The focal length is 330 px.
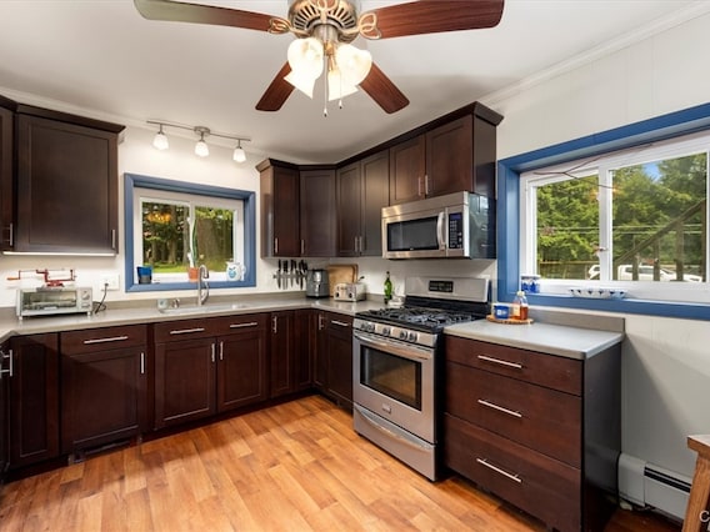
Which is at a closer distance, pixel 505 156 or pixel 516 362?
pixel 516 362

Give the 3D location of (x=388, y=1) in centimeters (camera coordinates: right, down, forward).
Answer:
(15, -121, 152)

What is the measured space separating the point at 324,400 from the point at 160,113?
280 cm

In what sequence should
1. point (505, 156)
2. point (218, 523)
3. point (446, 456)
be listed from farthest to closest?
point (505, 156)
point (446, 456)
point (218, 523)

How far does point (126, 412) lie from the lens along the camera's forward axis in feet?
7.26

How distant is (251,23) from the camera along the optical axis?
1.21 m

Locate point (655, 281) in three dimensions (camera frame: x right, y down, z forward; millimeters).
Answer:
(1616, 84, 1809)

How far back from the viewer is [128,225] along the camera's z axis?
2691mm

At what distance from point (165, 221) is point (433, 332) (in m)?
2.61

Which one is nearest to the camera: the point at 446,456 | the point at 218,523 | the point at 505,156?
the point at 218,523

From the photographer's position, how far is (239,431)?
2.48 meters

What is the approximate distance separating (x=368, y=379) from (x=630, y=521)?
5.02ft

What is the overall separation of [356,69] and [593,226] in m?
1.75

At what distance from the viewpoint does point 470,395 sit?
6.00 feet

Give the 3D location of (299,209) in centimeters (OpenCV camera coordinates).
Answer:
(-58, -59, 344)

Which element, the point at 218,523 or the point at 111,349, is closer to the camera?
the point at 218,523

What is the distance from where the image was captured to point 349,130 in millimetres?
2984

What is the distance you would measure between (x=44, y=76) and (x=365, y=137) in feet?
7.68

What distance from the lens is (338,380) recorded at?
2.82 meters

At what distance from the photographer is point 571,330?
1.89 m

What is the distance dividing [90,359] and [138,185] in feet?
4.92

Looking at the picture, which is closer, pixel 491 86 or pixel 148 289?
pixel 491 86

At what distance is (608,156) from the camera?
1.98 metres
